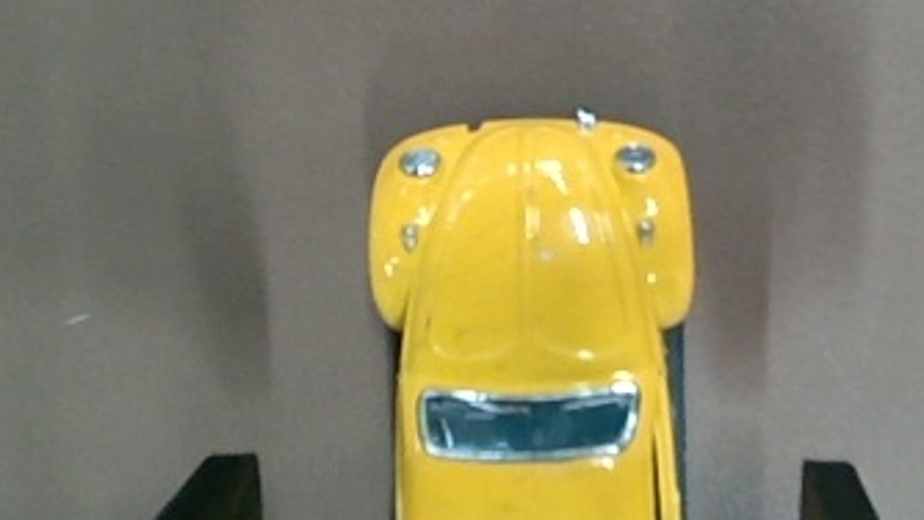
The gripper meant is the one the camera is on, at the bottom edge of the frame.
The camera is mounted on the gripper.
(1) Tell me how far the end effector's fingertips are from the car near (535, 490). Roughly is fine. Use a full sentence.
Solution: From the end effector fingertips to the car near (535, 490) it is 0.02 meters.
